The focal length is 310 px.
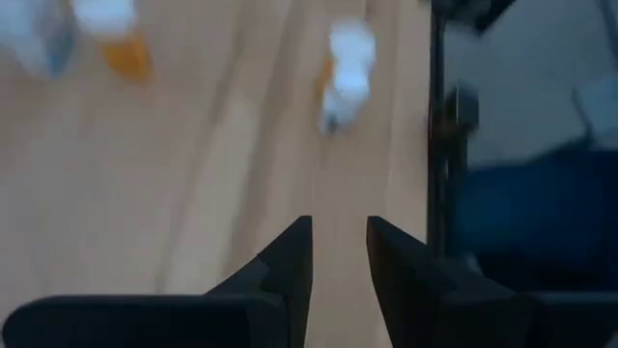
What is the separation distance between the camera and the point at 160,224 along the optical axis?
0.26 m

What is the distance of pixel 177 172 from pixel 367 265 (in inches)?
7.49

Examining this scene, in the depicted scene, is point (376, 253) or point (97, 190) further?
point (97, 190)

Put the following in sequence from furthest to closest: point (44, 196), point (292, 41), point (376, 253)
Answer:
1. point (292, 41)
2. point (44, 196)
3. point (376, 253)

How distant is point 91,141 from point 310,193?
19.7 cm

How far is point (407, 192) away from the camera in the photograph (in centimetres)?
32.1

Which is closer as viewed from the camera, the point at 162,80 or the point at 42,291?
the point at 42,291

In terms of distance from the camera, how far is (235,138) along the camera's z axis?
298mm

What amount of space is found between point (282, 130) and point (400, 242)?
0.802ft

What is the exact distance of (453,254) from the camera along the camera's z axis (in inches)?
12.16

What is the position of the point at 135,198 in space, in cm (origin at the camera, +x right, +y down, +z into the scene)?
(-14.8, 1.8, 26.1)

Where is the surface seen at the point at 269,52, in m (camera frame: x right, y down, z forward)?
(-0.046, -0.135, 0.340)

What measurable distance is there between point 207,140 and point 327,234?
142 mm

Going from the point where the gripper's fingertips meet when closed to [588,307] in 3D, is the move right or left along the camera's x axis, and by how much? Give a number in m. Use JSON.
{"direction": "right", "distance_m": 0.021}

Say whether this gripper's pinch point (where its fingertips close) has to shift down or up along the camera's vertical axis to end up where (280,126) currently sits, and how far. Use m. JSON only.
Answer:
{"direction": "up", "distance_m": 0.070}

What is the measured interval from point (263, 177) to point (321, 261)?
0.09m

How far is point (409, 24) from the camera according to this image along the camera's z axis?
1.326 feet

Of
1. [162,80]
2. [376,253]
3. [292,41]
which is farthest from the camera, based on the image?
[292,41]

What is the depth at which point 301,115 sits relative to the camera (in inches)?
12.74

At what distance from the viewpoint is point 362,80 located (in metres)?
0.28

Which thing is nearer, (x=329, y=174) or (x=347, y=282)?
(x=347, y=282)

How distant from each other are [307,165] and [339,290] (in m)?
0.12

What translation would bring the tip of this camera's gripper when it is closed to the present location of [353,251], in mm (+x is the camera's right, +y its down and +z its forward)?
(29, 50, 179)

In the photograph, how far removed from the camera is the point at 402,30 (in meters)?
0.40

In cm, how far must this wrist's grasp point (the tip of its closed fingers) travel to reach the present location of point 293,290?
4.6

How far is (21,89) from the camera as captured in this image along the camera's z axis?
0.884 ft

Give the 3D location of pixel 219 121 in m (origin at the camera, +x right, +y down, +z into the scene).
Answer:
(-0.089, -0.053, 0.301)
